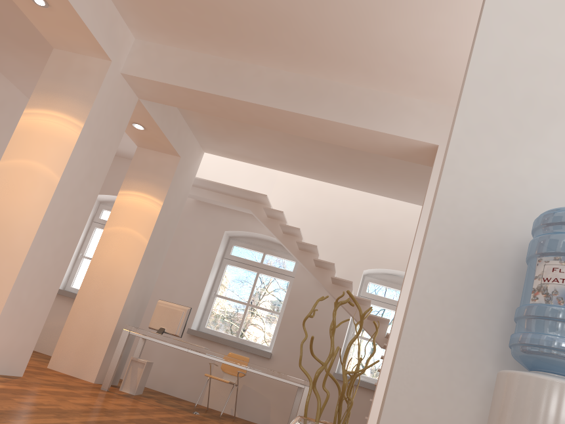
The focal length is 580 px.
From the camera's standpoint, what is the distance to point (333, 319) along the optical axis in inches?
95.9

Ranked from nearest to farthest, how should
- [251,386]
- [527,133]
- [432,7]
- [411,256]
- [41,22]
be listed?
[527,133], [432,7], [411,256], [41,22], [251,386]

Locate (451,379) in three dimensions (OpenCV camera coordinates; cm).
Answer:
(65, 64, 221)

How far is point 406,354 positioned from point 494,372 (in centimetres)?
34

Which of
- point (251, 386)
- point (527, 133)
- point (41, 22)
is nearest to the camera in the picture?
point (527, 133)

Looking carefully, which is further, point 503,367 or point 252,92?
point 252,92

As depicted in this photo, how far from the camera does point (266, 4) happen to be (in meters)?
4.70

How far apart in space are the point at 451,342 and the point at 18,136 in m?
4.64

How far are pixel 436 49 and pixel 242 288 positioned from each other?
7.44m

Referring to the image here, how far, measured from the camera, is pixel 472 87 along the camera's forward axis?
2591 mm

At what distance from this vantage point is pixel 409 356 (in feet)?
7.41

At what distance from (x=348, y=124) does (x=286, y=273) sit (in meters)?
4.43

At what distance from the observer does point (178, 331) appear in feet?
22.9

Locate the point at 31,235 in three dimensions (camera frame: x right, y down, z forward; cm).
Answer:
(-218, 21, 514)

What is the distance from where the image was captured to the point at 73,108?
5503 millimetres

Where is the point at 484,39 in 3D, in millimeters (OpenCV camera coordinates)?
(930, -795, 2662)

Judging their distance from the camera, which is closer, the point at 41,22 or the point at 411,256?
the point at 411,256

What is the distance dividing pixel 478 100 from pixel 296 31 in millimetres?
2669

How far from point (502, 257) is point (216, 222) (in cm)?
736

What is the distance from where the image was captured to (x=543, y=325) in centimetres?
187

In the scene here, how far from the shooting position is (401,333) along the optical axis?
2315mm

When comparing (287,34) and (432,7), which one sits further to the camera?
(287,34)

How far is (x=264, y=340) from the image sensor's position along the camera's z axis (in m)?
10.8
